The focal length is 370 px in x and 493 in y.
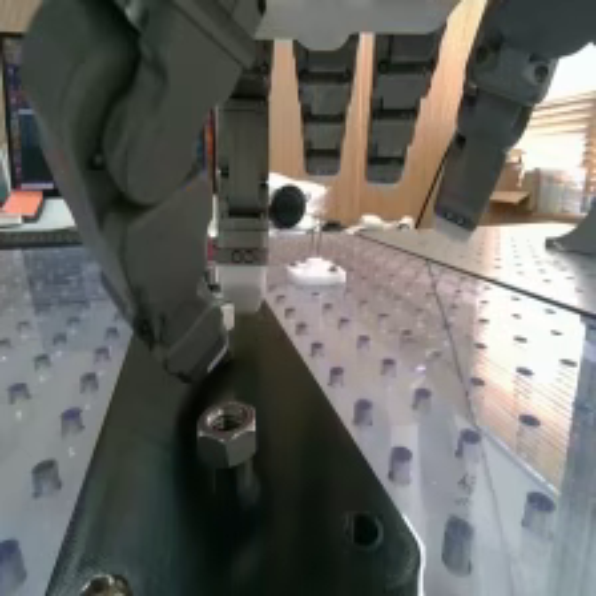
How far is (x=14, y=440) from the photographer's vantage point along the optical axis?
116mm

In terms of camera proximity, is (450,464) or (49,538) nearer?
(49,538)

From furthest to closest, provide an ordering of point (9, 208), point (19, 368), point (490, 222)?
point (490, 222) > point (9, 208) > point (19, 368)

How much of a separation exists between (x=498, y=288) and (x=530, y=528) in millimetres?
205

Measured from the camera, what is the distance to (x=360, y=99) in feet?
9.305

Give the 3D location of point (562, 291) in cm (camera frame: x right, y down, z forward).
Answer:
(18.9, -0.3, 26.1)

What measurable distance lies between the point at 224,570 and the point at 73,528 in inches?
1.37

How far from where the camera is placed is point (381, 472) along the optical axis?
103mm

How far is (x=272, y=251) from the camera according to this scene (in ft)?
1.288

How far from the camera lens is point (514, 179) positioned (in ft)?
9.235

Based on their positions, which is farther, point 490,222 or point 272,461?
point 490,222

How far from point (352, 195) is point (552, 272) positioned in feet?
8.733

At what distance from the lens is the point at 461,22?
301.8 cm

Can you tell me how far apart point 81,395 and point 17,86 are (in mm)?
1146

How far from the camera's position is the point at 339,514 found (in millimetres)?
79

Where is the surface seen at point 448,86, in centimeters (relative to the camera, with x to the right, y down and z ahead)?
(124.0, -134.3, 306.7)

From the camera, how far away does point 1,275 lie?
305 millimetres

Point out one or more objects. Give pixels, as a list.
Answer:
- metal hex nut (230, 429)
